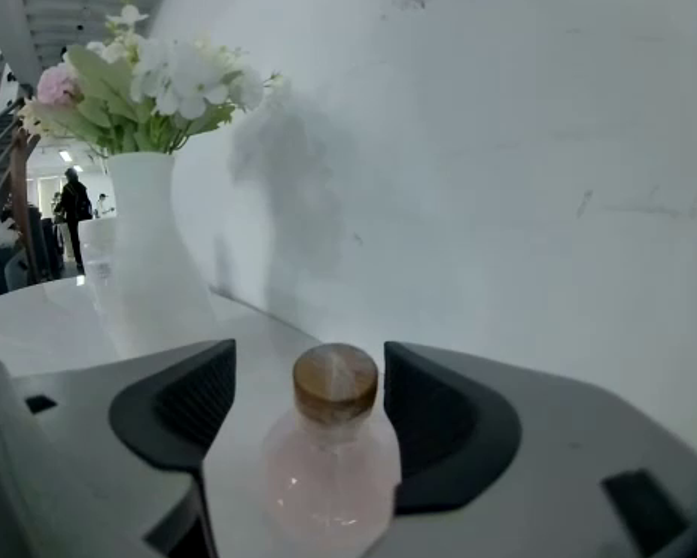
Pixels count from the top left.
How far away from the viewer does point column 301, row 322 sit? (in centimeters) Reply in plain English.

Point column 301, row 322 has a depth from the camera of 27.6 cm.

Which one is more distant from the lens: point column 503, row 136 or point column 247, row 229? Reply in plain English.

Between point column 247, row 229 and point column 503, row 136, the one that lies farther from the camera is point column 247, row 229.

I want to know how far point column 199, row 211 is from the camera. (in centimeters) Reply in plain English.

Point column 199, row 211 has a depth from the camera of 39.4 cm.

